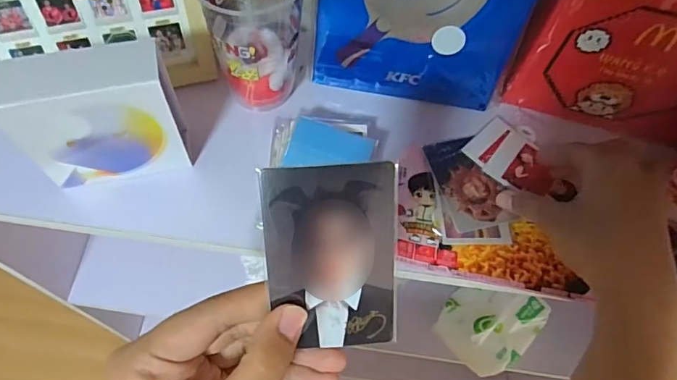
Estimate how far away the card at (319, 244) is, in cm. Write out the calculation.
Edge pixels: (329, 165), (329, 349)
True size ≈ 7.8 cm
Apparent size = 349 − 165 = 184 px
Focal length ≈ 480 px
Depth = focal length × true size / apparent size = 480 × 7.8 / 184 = 20.3 cm
